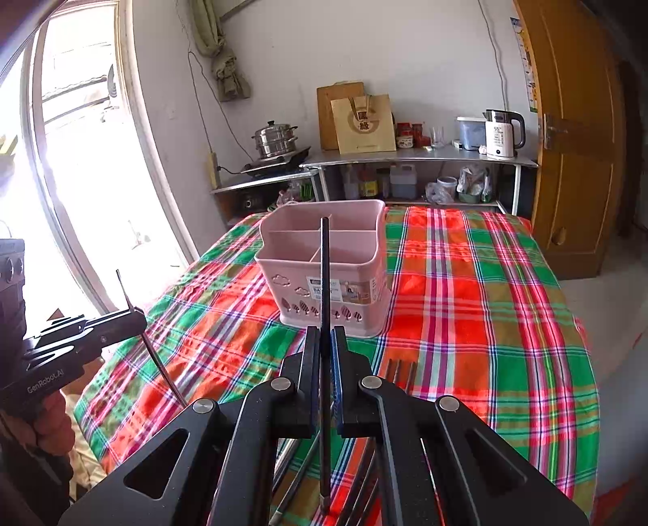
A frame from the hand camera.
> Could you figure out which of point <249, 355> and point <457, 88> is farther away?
Point <457, 88>
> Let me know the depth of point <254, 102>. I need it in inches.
Around 57.1 in
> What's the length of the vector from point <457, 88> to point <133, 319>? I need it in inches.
Around 67.0 in
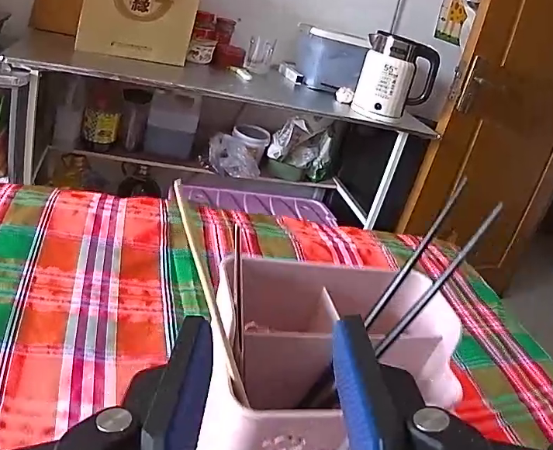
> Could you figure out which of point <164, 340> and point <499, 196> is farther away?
Point <499, 196>
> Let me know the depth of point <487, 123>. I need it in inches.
Around 55.9 in
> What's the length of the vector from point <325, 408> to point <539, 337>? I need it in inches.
Around 79.9 in
